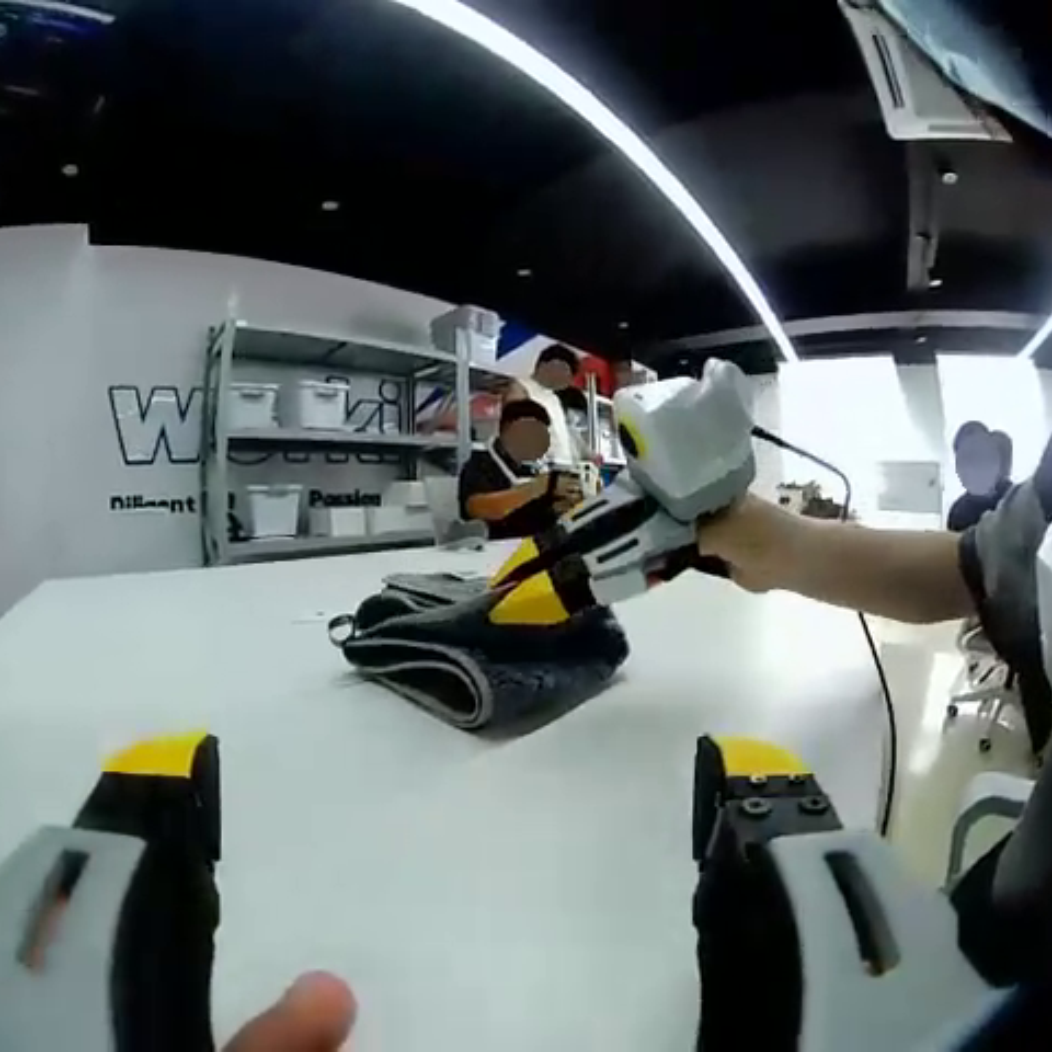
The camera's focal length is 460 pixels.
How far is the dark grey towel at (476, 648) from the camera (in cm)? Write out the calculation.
Physical span ≈ 9.0 cm
Opposite edges: (457, 725), (490, 596)
Span in pixels = sqrt((490 - 457)^2 + (725 - 596)^2) = 133 px
Depth = focal length * physical span / span in pixels = 460 * 9.0 / 133 = 31.1 cm
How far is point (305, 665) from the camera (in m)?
0.397
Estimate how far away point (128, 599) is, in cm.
61.5
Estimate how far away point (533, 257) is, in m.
3.389
